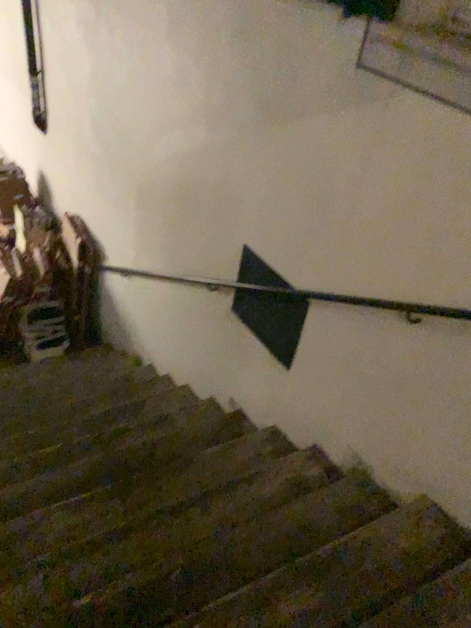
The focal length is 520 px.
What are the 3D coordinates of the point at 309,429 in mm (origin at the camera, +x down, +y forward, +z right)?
(649, 2762, 396)

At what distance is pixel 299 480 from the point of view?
239cm

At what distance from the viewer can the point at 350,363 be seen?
238 cm

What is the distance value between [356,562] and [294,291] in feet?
4.12

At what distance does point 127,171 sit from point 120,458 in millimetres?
2298

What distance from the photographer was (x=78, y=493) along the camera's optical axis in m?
2.49

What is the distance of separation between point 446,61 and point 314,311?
48.5 inches

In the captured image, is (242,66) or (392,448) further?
(242,66)

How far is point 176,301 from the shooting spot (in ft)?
12.6

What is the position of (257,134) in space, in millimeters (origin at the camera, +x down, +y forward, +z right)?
(-851, 2564, 113)

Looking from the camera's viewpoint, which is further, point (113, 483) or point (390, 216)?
point (113, 483)

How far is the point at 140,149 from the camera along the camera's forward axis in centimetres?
380

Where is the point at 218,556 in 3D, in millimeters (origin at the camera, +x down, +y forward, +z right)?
(953, 1982, -62)

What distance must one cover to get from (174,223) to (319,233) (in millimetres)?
1478

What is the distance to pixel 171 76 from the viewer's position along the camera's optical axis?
313cm

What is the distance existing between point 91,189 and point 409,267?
12.1 ft

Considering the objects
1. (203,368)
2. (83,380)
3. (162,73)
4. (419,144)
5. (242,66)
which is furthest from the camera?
(83,380)

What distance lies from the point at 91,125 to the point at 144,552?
3718mm

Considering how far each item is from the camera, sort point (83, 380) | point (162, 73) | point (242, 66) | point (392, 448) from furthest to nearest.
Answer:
point (83, 380) > point (162, 73) > point (242, 66) > point (392, 448)

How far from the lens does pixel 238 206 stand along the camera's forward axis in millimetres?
2873

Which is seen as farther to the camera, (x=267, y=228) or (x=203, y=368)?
(x=203, y=368)

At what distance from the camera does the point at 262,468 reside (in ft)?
8.38

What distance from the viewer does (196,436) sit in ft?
9.81
